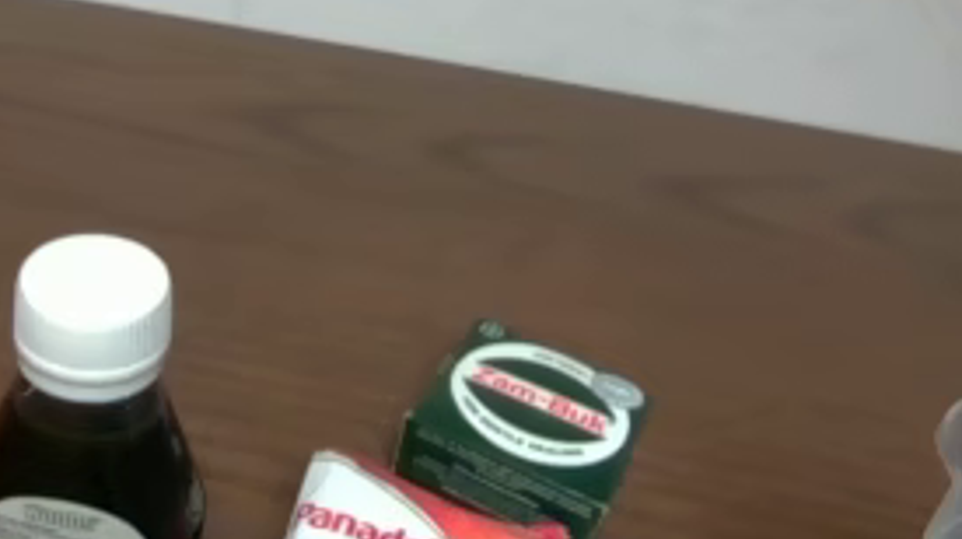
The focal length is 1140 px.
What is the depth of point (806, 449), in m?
0.392
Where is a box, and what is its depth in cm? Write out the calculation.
Pixel: (519, 432)
Opposite edges: (428, 387), (620, 479)
Size in pixels = √((620 - 428)² + (479 - 387)²) = 213 px
Actual size ≈ 6.2 cm
Depth = focal length × actual size / size in pixels = 1140 × 6.2 / 213 = 33.2 cm
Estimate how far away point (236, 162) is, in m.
0.490
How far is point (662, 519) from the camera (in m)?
0.351
